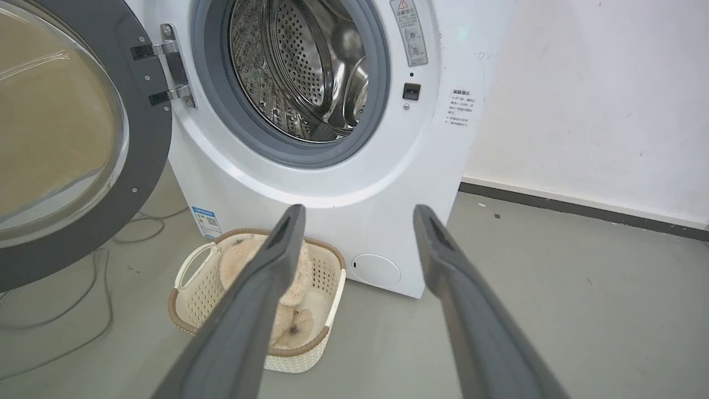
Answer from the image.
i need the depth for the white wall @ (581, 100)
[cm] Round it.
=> Roughly 72 cm
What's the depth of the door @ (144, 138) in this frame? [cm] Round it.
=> Roughly 46 cm
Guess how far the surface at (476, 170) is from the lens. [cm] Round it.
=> Roughly 93 cm
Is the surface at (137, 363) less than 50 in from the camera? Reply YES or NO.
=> YES
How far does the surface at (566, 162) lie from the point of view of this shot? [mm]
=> Roughly 825 mm
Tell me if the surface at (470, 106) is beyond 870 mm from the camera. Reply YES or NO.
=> NO
